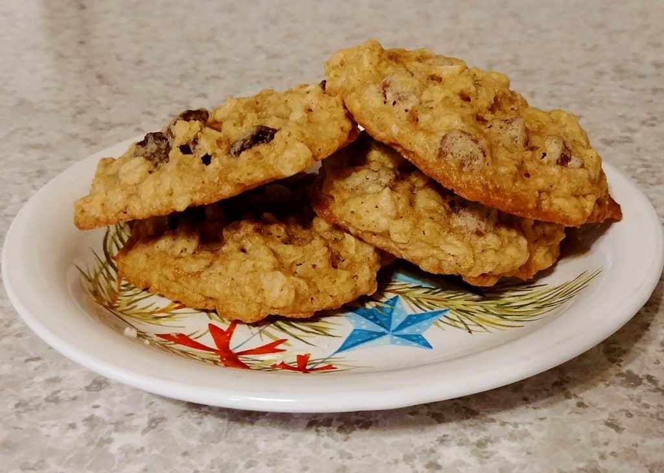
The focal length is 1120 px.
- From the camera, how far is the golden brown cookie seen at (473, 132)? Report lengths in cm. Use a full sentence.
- Measured from the camera, the golden brown cookie seen at (473, 132) is 26.0 centimetres away.
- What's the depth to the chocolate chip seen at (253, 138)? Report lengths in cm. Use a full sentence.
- From where the picture was taken, the chocolate chip seen at (253, 138) is about 26.6 centimetres away.
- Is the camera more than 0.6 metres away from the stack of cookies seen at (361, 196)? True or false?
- False
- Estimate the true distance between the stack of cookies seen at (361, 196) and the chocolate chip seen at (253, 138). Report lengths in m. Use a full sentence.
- Going straight from the stack of cookies seen at (361, 196) to the chocolate chip seen at (253, 138) covers 0.031 metres.
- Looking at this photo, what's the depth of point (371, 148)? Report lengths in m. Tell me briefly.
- The depth of point (371, 148) is 0.286 metres.
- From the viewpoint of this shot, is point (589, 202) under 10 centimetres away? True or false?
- False
